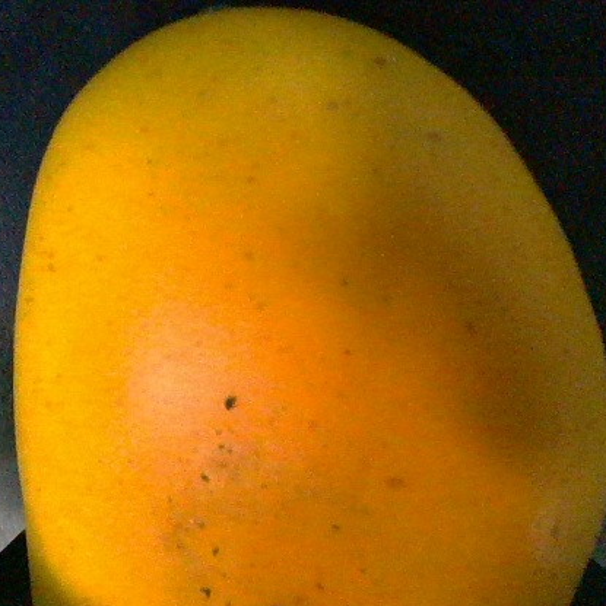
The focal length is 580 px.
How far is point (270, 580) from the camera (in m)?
0.056
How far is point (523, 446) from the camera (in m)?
0.056
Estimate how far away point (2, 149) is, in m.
0.090
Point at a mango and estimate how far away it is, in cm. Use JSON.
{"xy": [307, 380], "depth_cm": 5.5}
